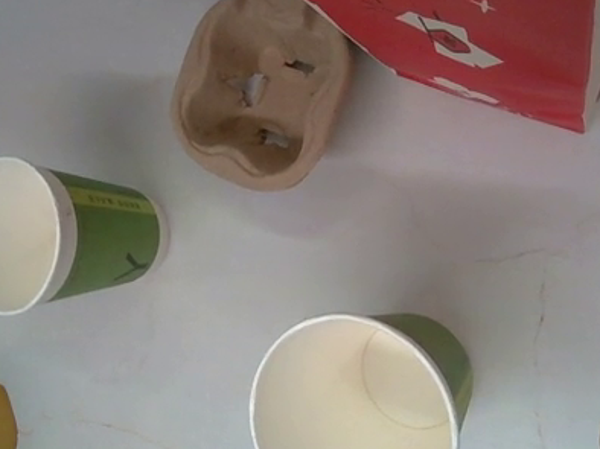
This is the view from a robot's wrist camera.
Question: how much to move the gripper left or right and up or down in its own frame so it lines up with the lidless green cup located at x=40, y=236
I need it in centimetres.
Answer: left: 17.5 centimetres, then down: 12.4 centimetres

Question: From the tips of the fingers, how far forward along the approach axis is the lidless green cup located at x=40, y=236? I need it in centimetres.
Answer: 26.9 centimetres

